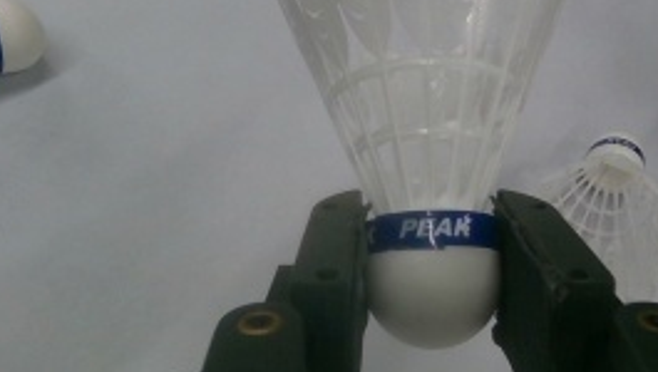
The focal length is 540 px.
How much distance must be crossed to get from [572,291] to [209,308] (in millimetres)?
138

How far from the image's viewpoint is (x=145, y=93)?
21.6 cm

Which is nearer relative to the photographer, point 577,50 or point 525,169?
point 525,169

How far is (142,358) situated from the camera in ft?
0.57

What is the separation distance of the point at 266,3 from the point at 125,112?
0.276ft

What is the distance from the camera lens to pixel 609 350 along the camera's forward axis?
67 mm

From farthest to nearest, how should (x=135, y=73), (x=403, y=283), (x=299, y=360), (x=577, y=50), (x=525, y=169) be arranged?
1. (x=577, y=50)
2. (x=525, y=169)
3. (x=135, y=73)
4. (x=403, y=283)
5. (x=299, y=360)

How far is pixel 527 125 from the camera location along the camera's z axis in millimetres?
254

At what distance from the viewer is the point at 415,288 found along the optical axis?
0.09 m

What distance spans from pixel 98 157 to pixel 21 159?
24 millimetres

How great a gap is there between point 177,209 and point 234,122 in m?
0.04

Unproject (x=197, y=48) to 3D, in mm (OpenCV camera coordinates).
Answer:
(-54, -57, 231)

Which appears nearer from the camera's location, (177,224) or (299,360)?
(299,360)

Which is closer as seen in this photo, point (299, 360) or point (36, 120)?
point (299, 360)

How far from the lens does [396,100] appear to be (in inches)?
3.50

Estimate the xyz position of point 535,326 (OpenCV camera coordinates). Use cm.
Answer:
(3.0, 2.0, 7.5)

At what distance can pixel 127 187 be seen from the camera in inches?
7.76

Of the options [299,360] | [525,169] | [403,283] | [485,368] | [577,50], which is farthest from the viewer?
[577,50]

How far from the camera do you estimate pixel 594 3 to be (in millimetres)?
310

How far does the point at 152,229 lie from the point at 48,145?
0.05 m

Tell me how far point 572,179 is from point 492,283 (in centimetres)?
17.7

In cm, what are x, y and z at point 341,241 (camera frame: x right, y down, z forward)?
(0.2, 0.9, 8.7)

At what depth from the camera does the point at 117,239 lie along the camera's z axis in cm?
18.8
